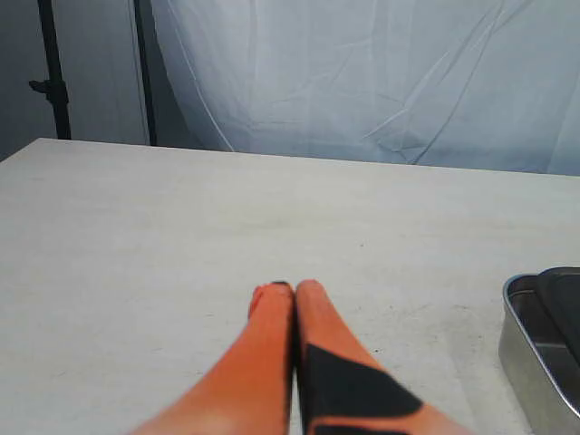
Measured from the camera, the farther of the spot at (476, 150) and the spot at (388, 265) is the spot at (476, 150).
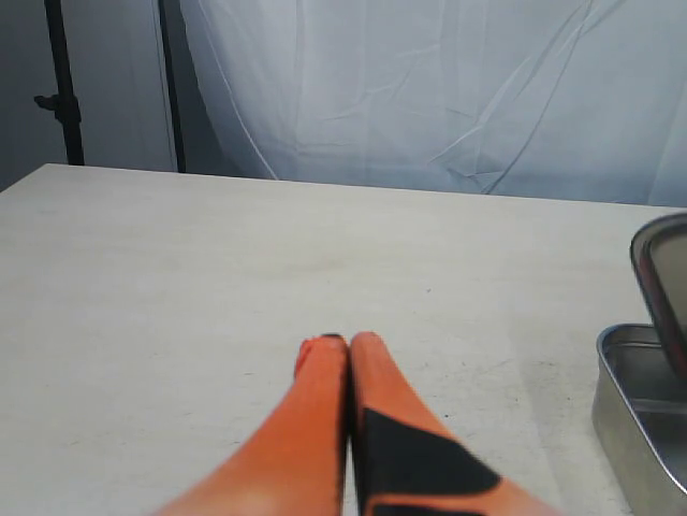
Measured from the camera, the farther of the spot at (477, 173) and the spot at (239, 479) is the spot at (477, 173).
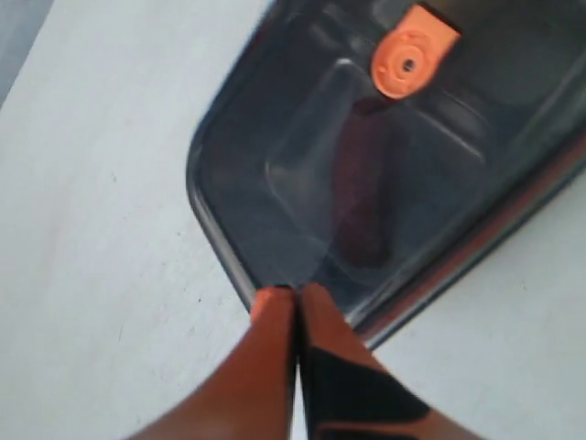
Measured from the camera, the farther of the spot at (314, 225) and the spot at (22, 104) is the spot at (22, 104).
